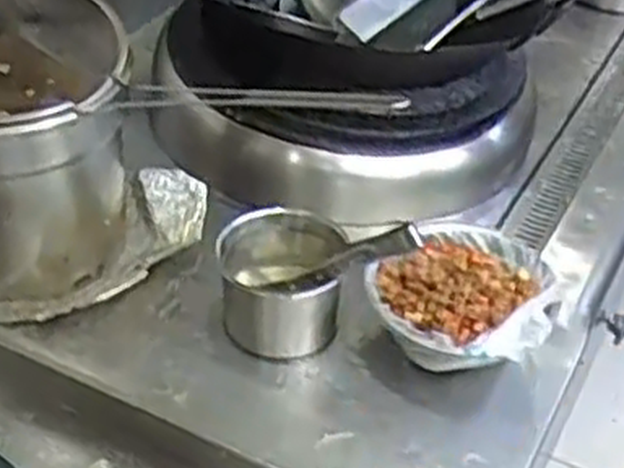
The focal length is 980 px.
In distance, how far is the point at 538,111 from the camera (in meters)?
1.29

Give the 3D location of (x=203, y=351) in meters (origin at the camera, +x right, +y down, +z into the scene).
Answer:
(-0.099, 0.108, 0.894)

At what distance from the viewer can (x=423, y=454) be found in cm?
82.0

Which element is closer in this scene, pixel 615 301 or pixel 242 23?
pixel 242 23

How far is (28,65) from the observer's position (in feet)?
2.91

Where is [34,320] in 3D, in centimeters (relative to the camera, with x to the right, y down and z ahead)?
(-26.1, 8.2, 91.2)

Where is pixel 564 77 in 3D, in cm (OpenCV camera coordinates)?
(36.3, -22.5, 142.5)

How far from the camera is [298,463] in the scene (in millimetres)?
805

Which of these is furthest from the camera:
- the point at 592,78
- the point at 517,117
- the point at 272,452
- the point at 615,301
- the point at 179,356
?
the point at 615,301

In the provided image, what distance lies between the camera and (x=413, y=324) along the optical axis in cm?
86.1

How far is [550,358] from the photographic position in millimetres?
920

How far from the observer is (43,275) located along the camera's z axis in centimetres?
92.0

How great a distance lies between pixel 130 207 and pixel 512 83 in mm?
506

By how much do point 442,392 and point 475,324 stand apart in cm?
6.9

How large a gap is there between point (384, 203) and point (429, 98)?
0.14 meters

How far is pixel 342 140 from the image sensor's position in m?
1.12

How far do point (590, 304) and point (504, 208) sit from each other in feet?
1.04

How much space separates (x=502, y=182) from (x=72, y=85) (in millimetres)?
609

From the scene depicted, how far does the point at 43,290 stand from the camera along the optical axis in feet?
3.04

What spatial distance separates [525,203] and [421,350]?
446mm

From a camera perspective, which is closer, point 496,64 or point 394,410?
point 394,410

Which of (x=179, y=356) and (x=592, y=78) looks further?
(x=592, y=78)

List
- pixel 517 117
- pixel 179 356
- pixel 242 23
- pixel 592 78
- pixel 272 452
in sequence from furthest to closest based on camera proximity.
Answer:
pixel 592 78 → pixel 517 117 → pixel 242 23 → pixel 179 356 → pixel 272 452
